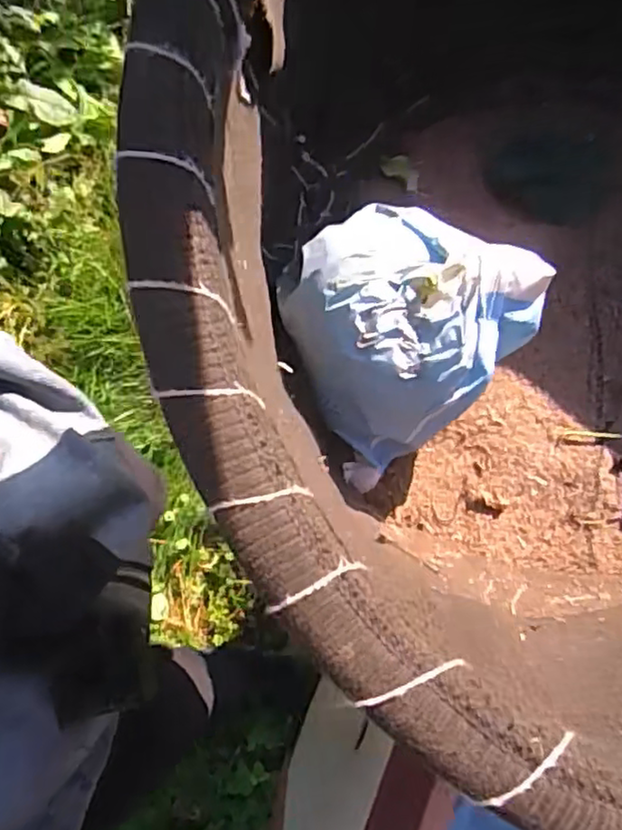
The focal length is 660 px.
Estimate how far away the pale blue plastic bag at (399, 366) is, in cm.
29.4
